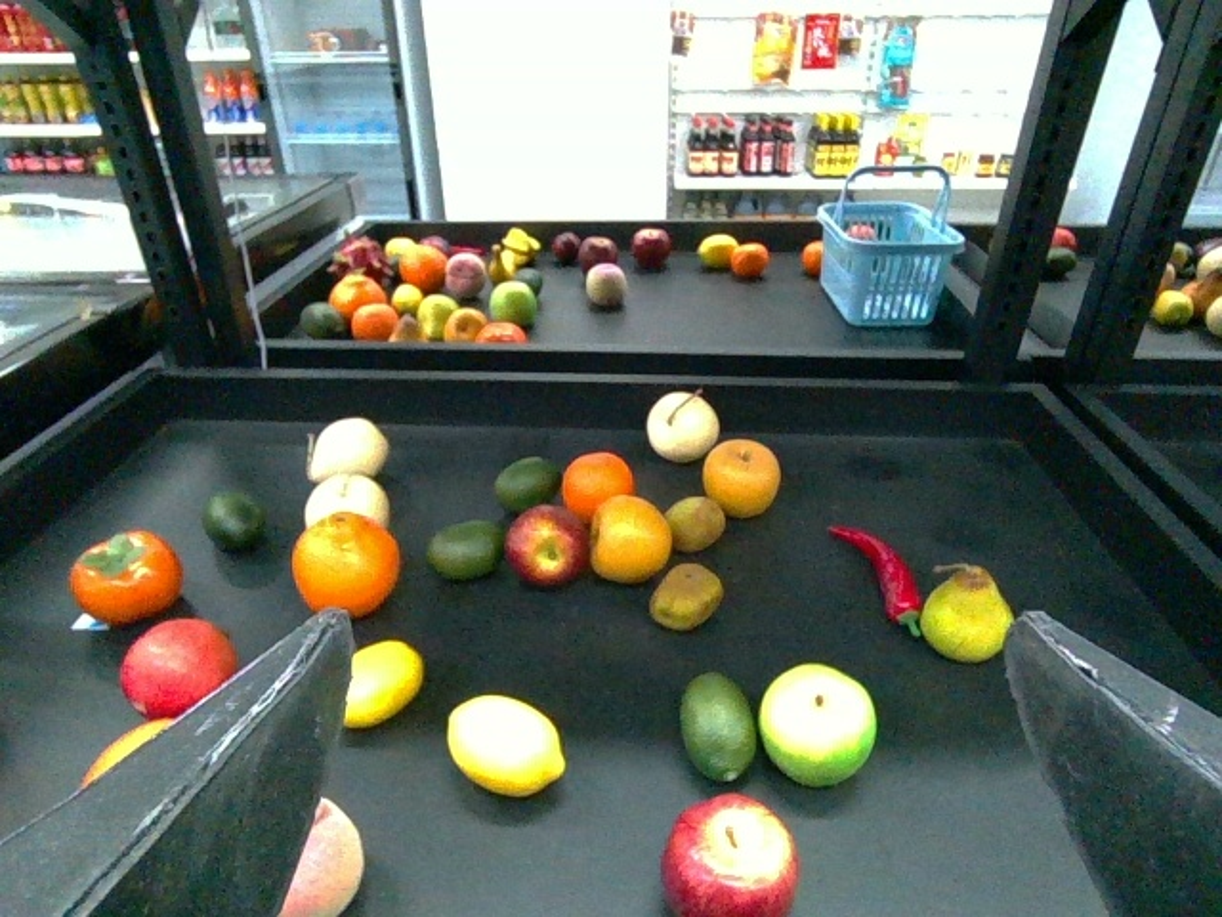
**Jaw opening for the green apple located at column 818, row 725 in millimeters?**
84

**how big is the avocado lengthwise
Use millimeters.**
82

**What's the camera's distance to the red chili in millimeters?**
752

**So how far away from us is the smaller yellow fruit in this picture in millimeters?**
601

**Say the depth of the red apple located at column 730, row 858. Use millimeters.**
453

